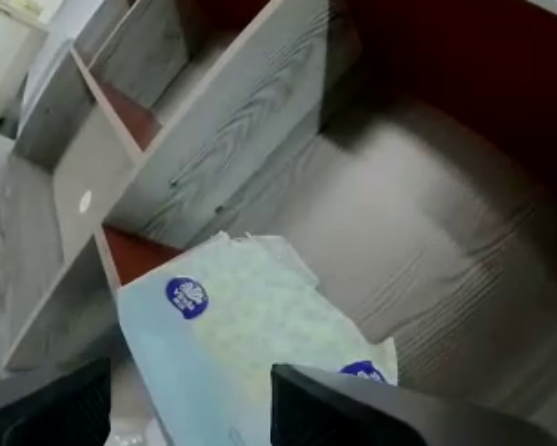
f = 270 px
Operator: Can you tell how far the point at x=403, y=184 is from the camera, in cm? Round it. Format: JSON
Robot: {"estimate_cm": 23}
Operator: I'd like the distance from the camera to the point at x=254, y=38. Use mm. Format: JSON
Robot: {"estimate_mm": 168}
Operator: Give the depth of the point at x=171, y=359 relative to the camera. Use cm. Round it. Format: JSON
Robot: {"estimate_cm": 11}
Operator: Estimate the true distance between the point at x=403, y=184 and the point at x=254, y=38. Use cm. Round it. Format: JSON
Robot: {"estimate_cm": 16}
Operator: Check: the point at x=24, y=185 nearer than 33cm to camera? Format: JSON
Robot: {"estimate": false}
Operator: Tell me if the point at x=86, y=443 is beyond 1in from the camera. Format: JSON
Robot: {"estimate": true}
